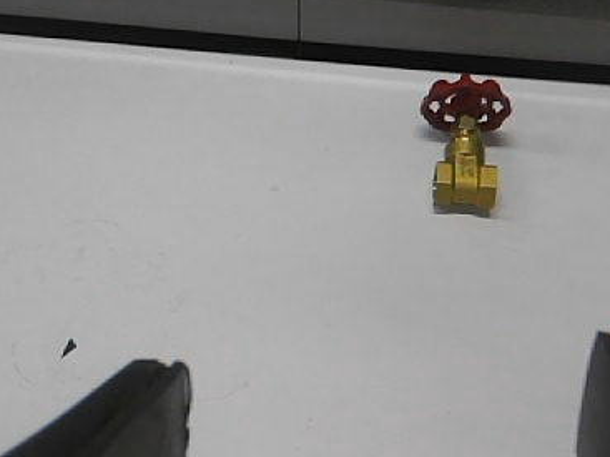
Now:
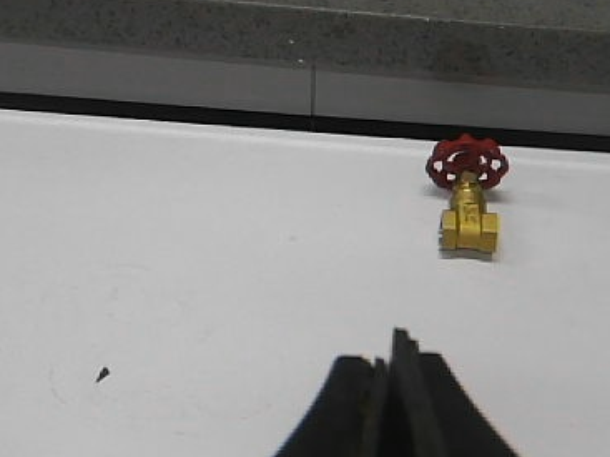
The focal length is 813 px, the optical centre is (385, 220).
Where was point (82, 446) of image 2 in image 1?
hidden
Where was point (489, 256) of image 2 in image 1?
[486, 213]
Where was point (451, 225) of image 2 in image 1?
[446, 179]
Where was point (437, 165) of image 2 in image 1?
[434, 105]
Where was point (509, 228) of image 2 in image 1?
[509, 178]
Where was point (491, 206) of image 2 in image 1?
[490, 155]
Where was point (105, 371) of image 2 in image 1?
[71, 344]
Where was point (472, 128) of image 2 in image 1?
[473, 58]
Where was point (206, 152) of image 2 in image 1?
[181, 83]
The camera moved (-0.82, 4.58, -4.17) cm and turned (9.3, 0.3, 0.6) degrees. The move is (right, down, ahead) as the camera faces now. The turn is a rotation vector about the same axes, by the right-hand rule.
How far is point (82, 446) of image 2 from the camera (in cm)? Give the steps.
Match in image 1: hidden, so can't triangulate
Depth: about 37.9 cm
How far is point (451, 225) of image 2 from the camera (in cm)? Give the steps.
Match in image 1: (446, 179)
Lens distortion: small
Corrected for the turn = (446, 179) rotated by (-9.3, -0.3, -0.6) degrees = (442, 311)
Shift in y = 311 - 225 = 86 px
Pixels from centre = 311 - 220 = 91 px
Depth = (focal length * move down - pixels from centre * move ahead) / shift = (813 * 4.58 - 91 * (-4.17)) / 86 = (3723.54 - (-379.47)) / 86 = 4103.01 / 86 = 47.7 cm
